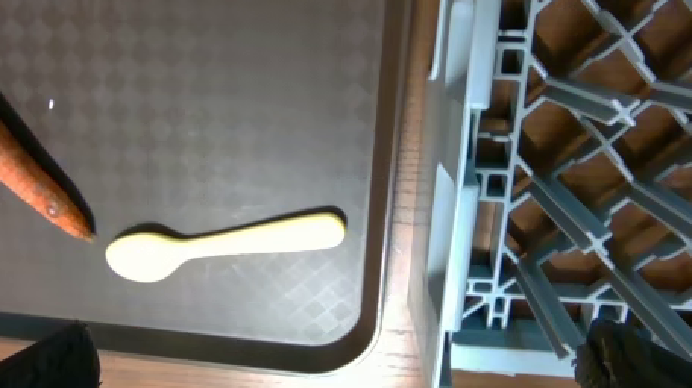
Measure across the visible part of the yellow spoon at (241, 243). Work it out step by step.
Real span ≈ 15.9 cm
Opposite edges: (108, 262), (344, 229)
Span in the image = √((344 - 108)² + (262 - 229)²) = 238 px
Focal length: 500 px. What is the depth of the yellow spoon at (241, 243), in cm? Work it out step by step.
Distance = focal length × real span / span in the image = 500 × 15.9 / 238 = 33.4 cm
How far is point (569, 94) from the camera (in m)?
0.225
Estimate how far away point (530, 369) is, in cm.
29.2
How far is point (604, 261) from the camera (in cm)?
28.2
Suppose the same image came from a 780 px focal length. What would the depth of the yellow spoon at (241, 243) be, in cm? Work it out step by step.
Distance = focal length × real span / span in the image = 780 × 15.9 / 238 = 52.1 cm
